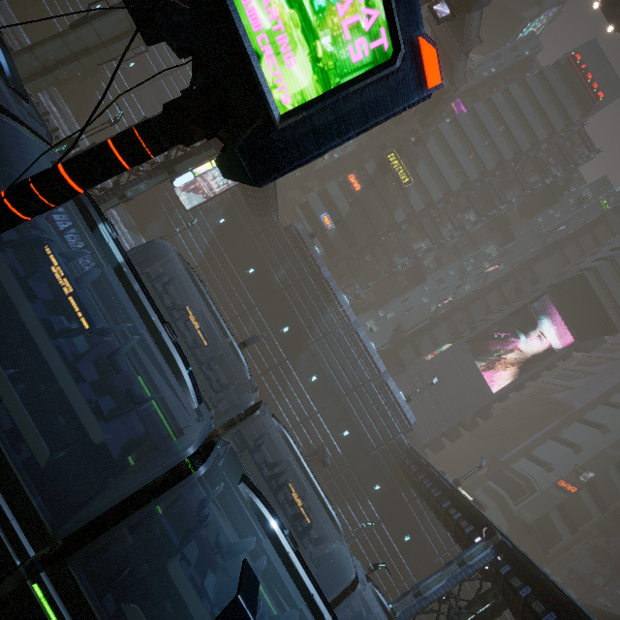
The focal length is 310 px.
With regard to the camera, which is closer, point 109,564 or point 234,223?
point 109,564

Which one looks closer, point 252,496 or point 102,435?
point 102,435

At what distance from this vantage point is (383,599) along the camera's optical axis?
13.5 metres

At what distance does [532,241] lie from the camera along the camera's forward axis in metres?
46.0

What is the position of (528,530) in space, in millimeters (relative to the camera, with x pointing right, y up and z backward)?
(34442, -34747, -48875)

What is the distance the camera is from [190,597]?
5.86 m

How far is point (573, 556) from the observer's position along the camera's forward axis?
56.4m

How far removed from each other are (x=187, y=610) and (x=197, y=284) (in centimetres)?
1055

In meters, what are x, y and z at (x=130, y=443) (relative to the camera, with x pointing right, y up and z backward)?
(-4.17, -3.09, -7.19)

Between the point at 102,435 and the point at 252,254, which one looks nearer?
the point at 102,435

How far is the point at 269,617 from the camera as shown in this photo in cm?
772

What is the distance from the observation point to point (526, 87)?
44.3m

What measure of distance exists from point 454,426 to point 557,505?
22380 millimetres

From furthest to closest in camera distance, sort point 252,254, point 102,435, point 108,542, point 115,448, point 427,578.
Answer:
point 252,254 > point 427,578 > point 108,542 > point 115,448 > point 102,435

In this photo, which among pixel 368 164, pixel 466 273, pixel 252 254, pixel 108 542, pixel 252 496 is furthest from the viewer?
pixel 466 273

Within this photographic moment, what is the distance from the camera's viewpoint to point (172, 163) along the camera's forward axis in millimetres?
16688

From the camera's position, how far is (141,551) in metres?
7.60

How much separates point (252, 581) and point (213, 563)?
191 inches

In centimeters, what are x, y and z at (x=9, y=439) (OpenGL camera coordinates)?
(-630, -271, -649)

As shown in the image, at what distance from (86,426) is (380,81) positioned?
7113 millimetres

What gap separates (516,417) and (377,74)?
274 feet

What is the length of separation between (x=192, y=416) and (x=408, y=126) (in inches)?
1892

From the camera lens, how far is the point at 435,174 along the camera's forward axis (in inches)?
1672
